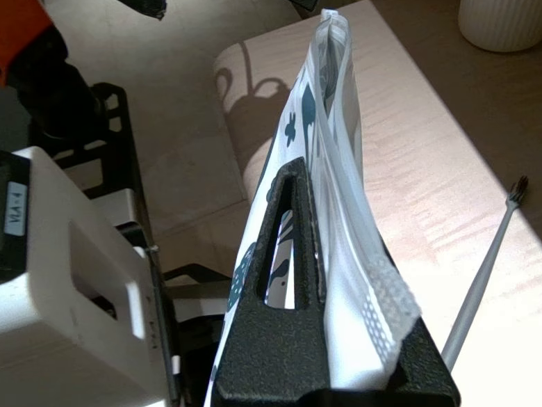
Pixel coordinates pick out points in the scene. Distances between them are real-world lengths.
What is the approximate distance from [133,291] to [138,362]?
82 millimetres

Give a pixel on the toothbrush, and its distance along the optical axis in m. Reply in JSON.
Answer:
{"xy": [483, 271], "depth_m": 0.337}

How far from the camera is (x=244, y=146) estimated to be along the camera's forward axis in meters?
0.458

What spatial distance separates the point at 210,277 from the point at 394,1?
65.9 centimetres

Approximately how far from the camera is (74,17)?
2.070m

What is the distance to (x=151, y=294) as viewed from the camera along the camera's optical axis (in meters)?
0.499

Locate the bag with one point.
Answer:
(331,146)

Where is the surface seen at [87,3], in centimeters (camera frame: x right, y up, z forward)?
(-87.9, 95.3, 210.4)

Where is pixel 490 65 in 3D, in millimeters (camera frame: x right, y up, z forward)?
(219, 137, 440)

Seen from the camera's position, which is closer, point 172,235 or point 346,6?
point 346,6

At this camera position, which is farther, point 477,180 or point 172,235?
point 172,235

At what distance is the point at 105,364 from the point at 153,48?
165.8cm

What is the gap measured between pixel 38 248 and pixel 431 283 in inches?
10.91

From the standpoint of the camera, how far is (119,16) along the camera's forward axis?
1.973 m

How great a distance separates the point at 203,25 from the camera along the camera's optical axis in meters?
1.765

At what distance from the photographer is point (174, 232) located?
4.220 ft

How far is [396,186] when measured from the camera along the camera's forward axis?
1.287 feet

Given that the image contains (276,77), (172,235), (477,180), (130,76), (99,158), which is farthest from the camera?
(130,76)

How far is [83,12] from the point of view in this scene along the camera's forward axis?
2.072m
